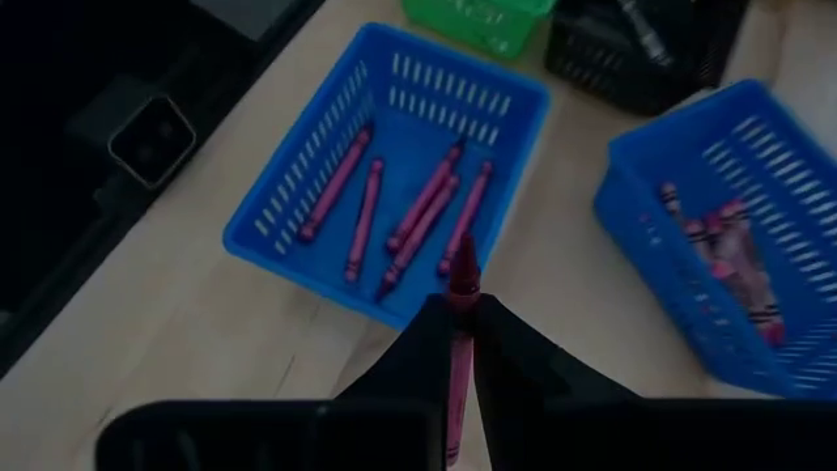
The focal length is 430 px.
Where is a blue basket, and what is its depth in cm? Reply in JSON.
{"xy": [434, 96], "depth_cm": 26.3}
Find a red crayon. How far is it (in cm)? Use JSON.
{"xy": [375, 170], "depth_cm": 26.0}
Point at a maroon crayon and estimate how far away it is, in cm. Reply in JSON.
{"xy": [454, 152], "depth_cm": 26.9}
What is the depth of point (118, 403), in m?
0.212
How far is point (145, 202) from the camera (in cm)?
24.8
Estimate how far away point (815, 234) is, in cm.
24.6
